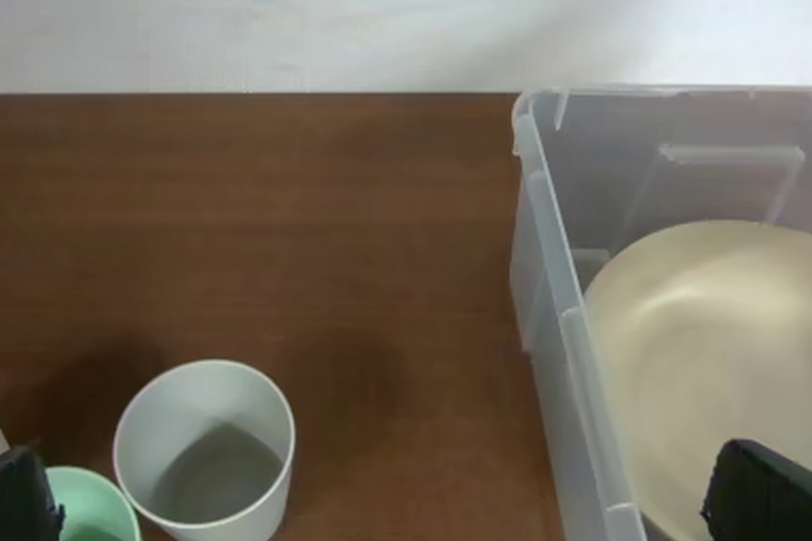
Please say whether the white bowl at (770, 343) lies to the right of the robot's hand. yes
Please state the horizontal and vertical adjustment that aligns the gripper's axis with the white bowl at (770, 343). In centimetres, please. right by 22.4 cm / down by 16.0 cm
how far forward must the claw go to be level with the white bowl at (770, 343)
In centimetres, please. 26.4 cm
